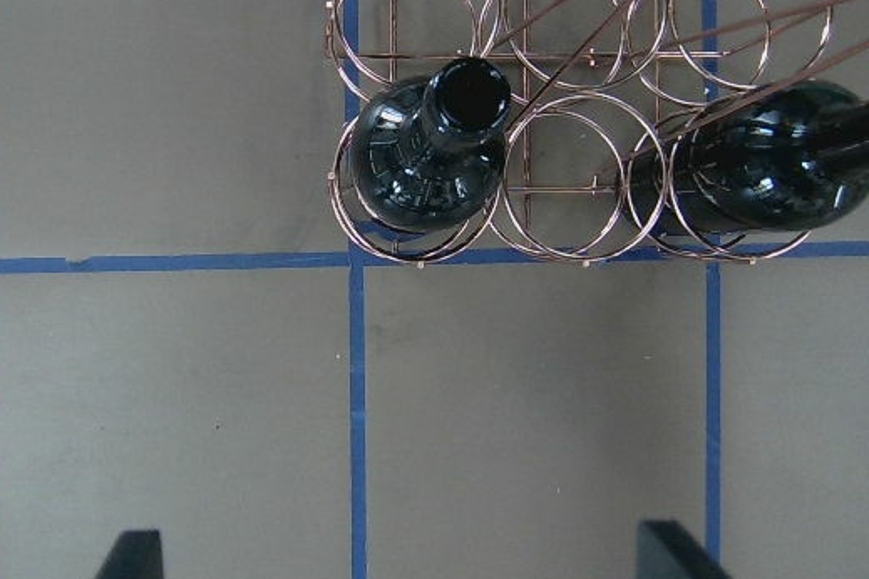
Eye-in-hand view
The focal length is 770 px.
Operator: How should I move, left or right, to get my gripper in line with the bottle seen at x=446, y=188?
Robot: right
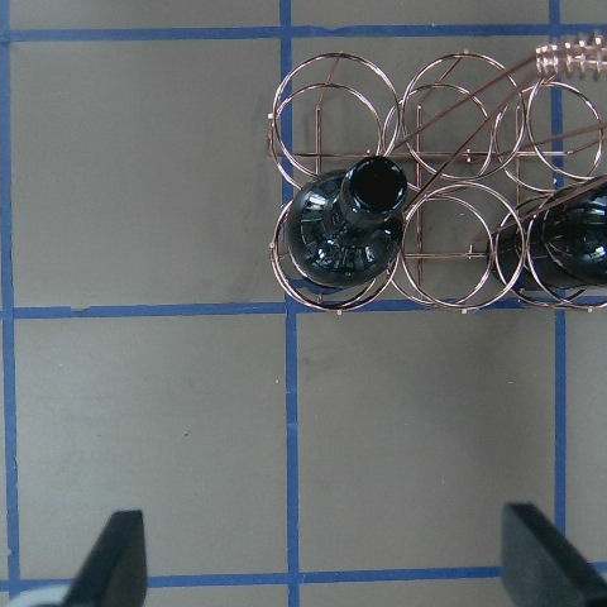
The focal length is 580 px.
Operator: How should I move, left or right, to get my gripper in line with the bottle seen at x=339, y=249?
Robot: right
